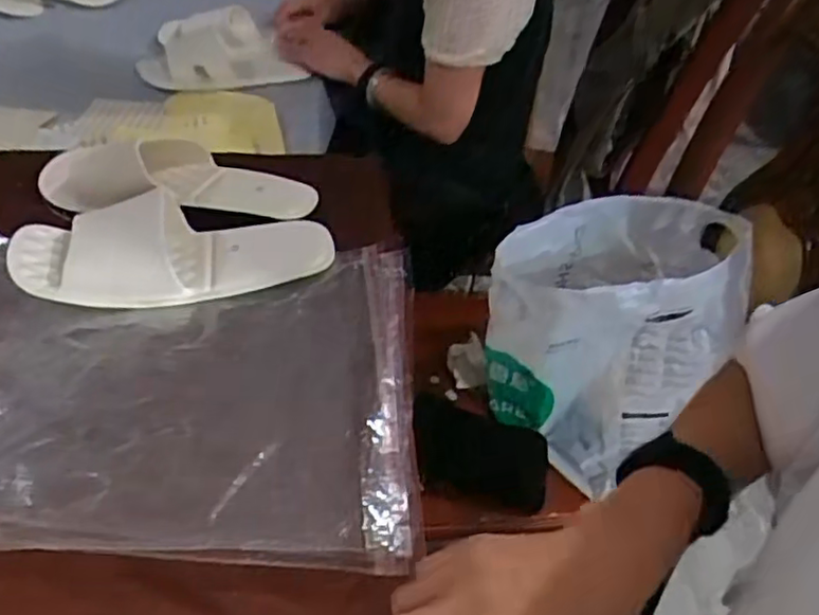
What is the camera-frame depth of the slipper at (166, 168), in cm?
66.5
